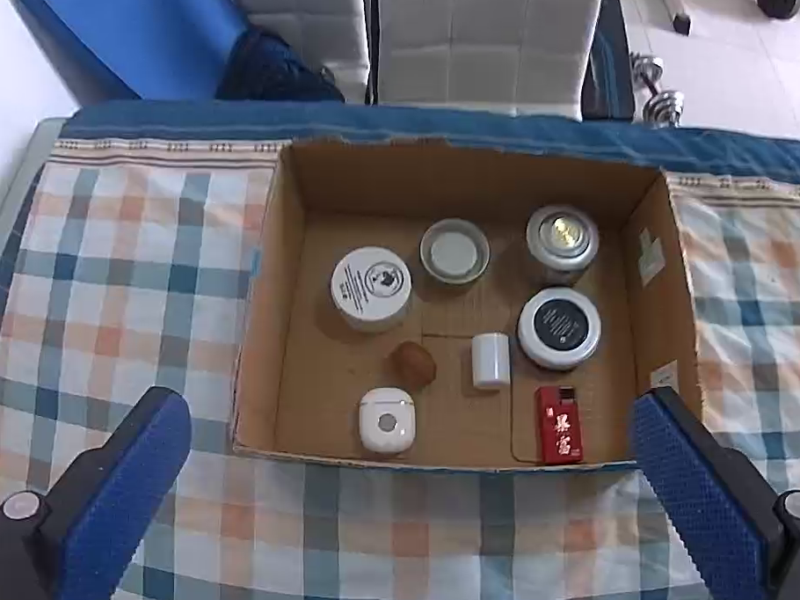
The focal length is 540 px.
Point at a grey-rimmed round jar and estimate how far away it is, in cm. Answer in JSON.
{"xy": [455, 252], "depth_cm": 48.9}
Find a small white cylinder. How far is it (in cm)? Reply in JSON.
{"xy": [490, 359], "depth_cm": 43.9}
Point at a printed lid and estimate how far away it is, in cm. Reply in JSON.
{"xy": [372, 289], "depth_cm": 44.9}
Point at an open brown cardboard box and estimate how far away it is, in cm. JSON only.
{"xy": [656, 269], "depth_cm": 44.0}
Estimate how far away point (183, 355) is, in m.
0.459
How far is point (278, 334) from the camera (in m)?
0.438
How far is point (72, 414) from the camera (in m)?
0.424
